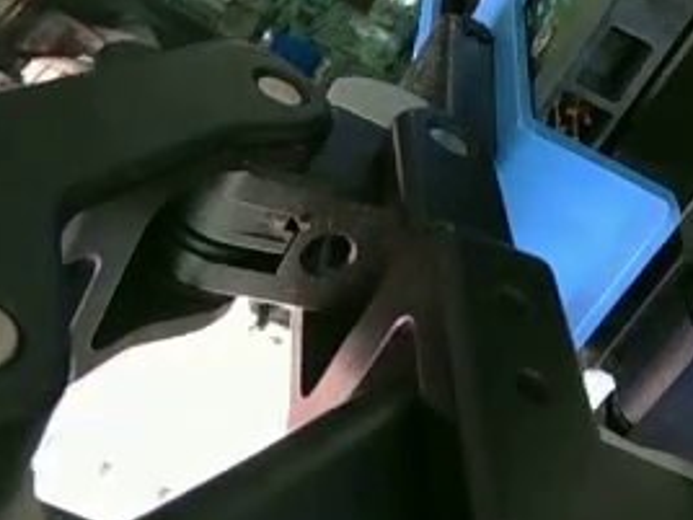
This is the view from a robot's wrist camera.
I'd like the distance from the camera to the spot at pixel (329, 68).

~46.4 centimeters.

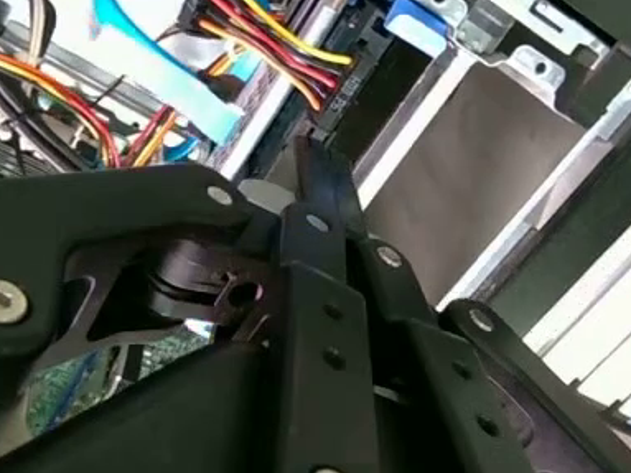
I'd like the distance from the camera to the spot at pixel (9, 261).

~7.4 centimeters.

